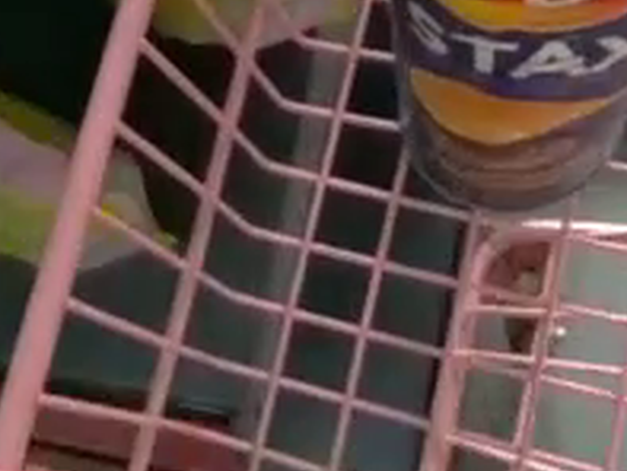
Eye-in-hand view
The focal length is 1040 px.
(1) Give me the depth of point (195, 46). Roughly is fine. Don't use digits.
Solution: Forty-six centimetres
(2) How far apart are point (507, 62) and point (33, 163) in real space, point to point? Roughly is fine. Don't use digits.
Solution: Nineteen centimetres
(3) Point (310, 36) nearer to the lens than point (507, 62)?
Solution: Nope
